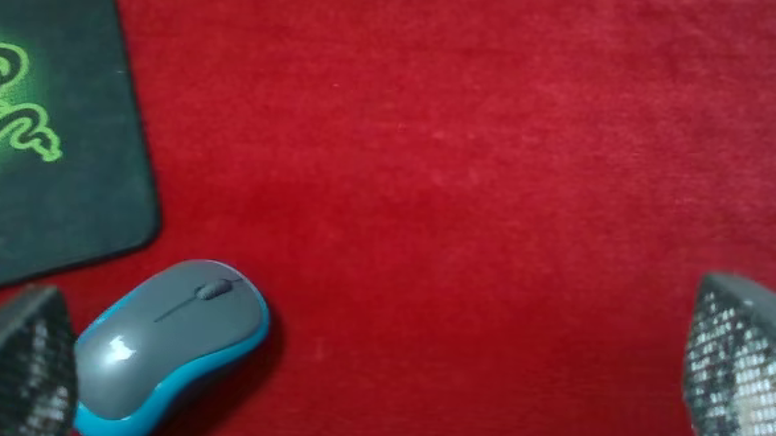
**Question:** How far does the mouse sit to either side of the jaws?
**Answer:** Left by 7.2cm

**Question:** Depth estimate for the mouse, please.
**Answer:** 35.2cm

